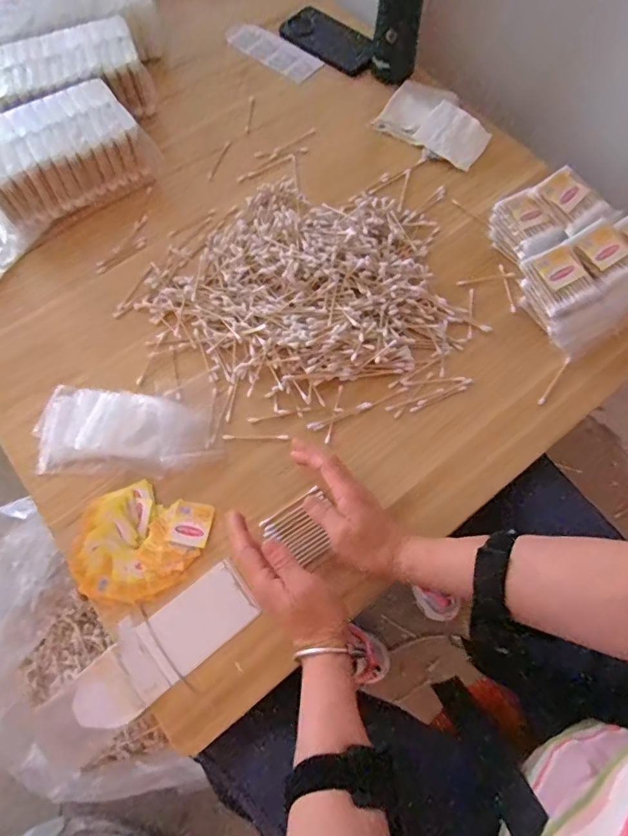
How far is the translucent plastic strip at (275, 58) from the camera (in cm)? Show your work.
Edges: (233, 29), (314, 73)
True size ≈ 13.5 cm
Size in the image = √((314 - 233)² + (73 - 29)²) = 92 px
Focal length ≈ 480 px
Depth = focal length · true size / size in the image = 480 · 13.5 / 92 = 70.4 cm
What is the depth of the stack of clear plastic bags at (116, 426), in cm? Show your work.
Edges: (33, 429), (218, 433)
True size ≈ 19.0 cm
Size in the image = √((218 - 33)² + (433 - 429)²) = 185 px
Depth = focal length · true size / size in the image = 480 · 19.0 / 185 = 49.3 cm
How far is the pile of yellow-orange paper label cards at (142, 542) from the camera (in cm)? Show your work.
Edges: (73, 543), (208, 542)
True size ≈ 13.0 cm
Size in the image = √((208 - 73)² + (543 - 542)²) = 135 px
Depth = focal length · true size / size in the image = 480 · 13.0 / 135 = 46.2 cm
